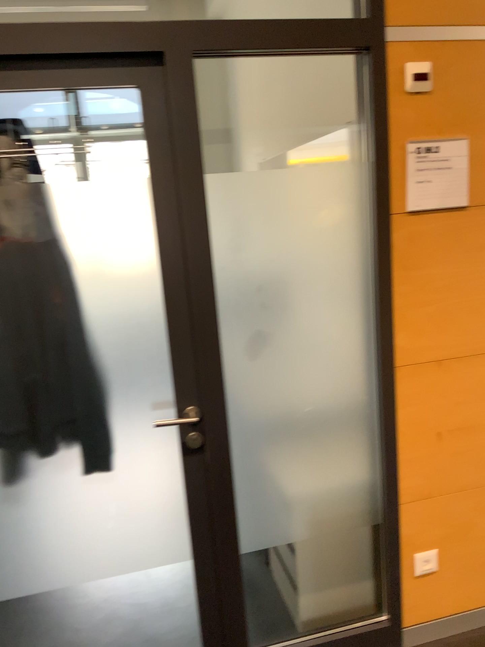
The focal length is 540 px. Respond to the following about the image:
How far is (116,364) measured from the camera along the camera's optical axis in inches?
63.1

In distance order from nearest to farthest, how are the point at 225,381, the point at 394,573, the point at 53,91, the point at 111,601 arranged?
the point at 53,91 < the point at 225,381 < the point at 394,573 < the point at 111,601

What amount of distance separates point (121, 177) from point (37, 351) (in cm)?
56

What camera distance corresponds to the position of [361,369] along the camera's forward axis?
1.79 metres

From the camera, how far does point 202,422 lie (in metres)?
1.65

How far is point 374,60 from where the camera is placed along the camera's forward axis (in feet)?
5.22

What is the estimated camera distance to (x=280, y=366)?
171cm

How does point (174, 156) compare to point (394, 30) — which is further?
point (394, 30)

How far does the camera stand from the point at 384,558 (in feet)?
6.36

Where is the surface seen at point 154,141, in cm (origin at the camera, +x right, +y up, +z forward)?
(-24, 49, 149)

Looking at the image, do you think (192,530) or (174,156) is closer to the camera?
(174,156)

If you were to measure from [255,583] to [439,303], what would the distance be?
1.46 m

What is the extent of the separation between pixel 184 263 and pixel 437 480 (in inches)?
46.9

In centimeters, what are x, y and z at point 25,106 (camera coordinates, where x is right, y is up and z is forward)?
(-57, 56, 142)

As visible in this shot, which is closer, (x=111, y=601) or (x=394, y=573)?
(x=394, y=573)

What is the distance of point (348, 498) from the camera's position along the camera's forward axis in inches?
77.1

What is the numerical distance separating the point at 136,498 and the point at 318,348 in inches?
29.4

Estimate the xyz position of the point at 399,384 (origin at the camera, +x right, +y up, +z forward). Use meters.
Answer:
(0.53, -0.23, 1.81)

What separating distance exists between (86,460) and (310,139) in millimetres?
2463

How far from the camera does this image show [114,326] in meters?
1.58

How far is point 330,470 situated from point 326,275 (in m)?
0.68

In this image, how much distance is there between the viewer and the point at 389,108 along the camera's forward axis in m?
1.64

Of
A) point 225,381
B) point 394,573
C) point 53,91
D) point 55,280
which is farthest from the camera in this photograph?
point 394,573
